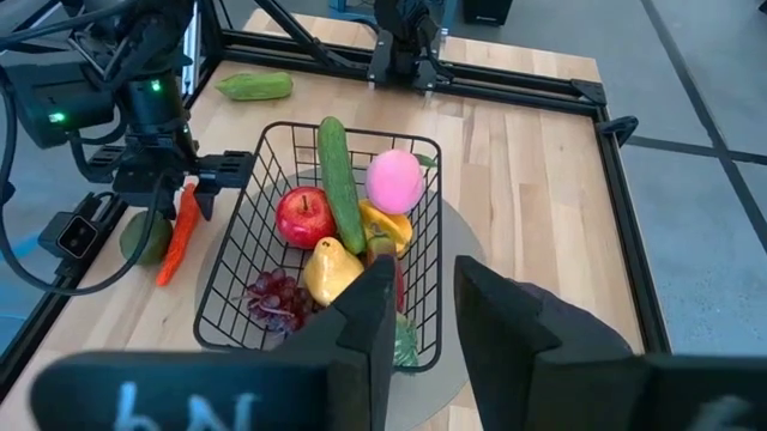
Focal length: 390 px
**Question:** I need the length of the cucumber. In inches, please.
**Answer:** 6.6 inches.

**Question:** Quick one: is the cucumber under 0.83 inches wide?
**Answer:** No.

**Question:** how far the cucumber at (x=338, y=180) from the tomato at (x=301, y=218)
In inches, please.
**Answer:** 2.7 inches.

